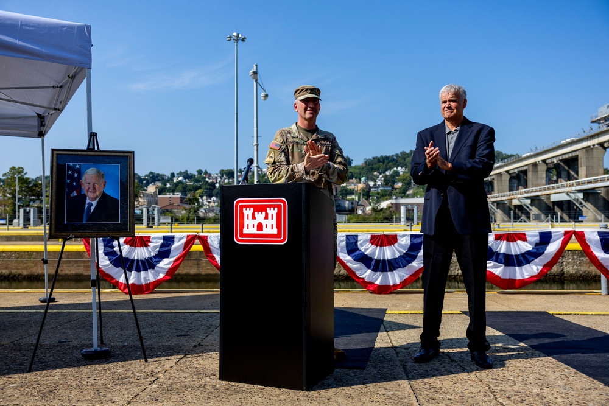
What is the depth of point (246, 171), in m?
3.268
